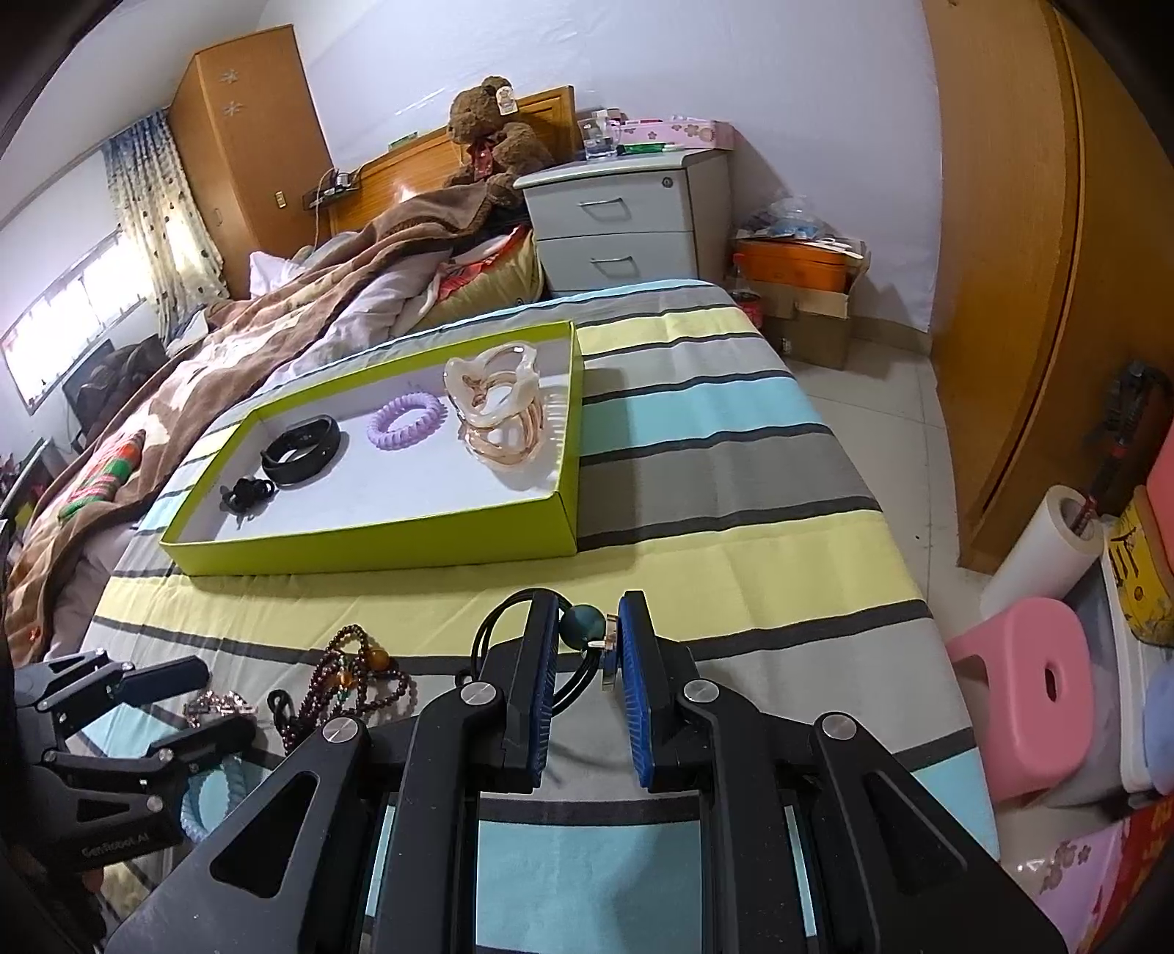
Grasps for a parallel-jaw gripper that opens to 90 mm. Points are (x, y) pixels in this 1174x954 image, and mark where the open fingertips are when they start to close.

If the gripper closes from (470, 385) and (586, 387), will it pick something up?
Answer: Yes

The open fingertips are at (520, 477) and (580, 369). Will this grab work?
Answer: No

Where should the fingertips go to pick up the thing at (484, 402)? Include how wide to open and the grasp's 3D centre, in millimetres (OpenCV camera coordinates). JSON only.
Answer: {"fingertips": [[446, 411], [580, 407]], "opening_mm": 80, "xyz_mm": [-39, -44, 231]}

